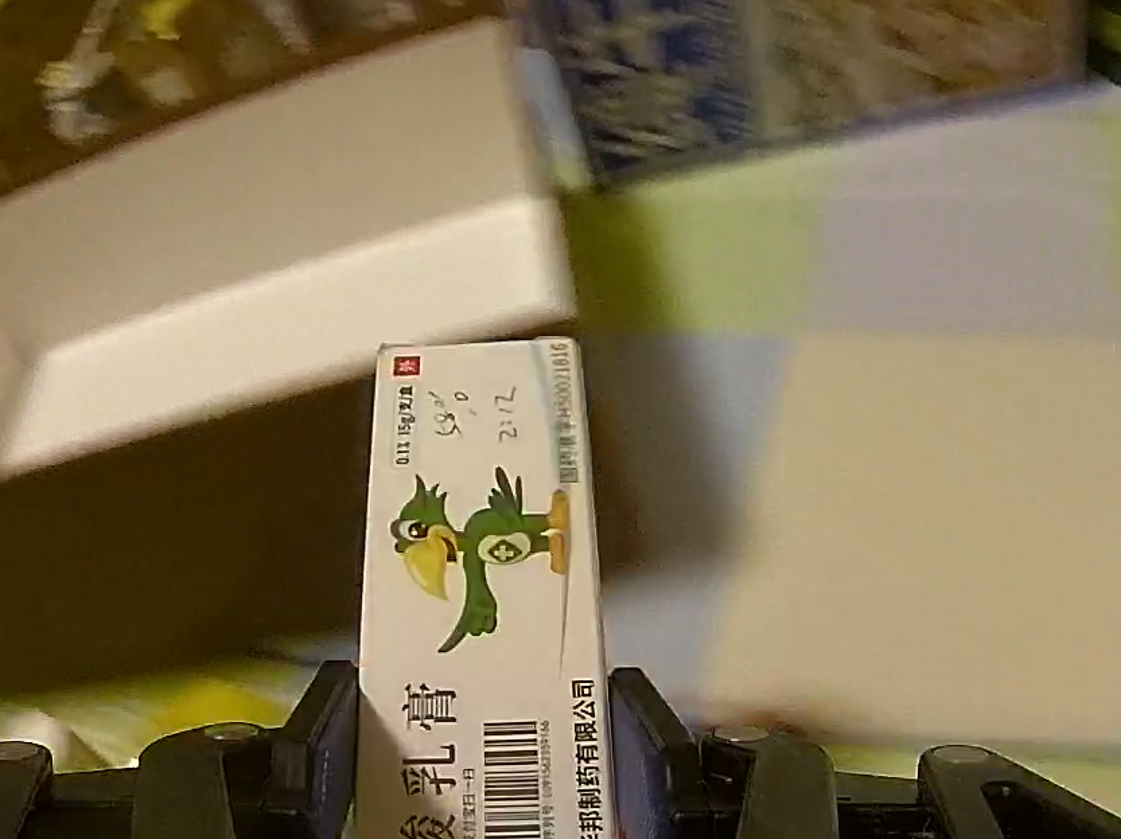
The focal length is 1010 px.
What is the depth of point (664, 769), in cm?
10.0
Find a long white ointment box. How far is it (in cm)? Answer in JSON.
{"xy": [486, 650], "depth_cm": 13.2}
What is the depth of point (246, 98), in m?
0.47
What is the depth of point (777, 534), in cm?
34.0
